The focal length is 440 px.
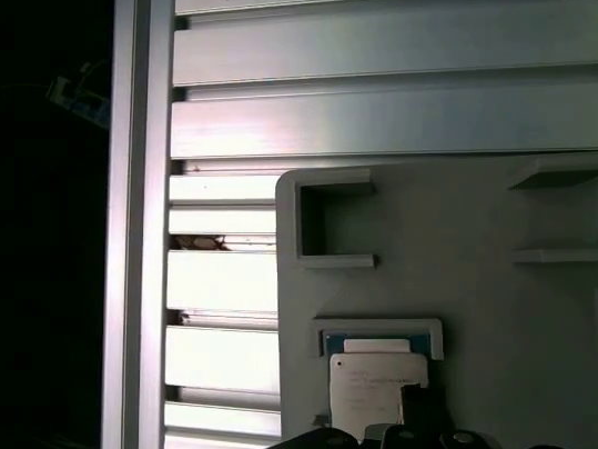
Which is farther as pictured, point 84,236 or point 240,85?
point 84,236

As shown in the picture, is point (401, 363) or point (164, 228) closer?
point (401, 363)

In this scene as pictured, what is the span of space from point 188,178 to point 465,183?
138 mm

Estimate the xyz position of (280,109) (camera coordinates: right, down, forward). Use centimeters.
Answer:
(-1.0, -5.8, 22.5)

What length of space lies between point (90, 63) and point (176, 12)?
111.0 centimetres

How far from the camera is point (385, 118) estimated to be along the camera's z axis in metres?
0.210

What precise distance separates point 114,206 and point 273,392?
0.415ft

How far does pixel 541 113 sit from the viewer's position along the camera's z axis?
0.192 m

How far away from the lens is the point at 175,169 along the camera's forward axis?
237 millimetres

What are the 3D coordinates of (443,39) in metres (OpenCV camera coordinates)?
(0.067, -0.085, 0.205)

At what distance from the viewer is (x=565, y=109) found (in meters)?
0.190

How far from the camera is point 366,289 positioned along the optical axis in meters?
0.198

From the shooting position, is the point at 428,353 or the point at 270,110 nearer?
the point at 428,353

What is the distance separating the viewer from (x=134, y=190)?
9.10 inches

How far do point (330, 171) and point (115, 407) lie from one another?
169mm

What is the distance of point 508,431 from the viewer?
18.0 centimetres

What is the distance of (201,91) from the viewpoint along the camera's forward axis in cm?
23.6

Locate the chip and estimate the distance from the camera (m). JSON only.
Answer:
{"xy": [375, 392], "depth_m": 0.182}
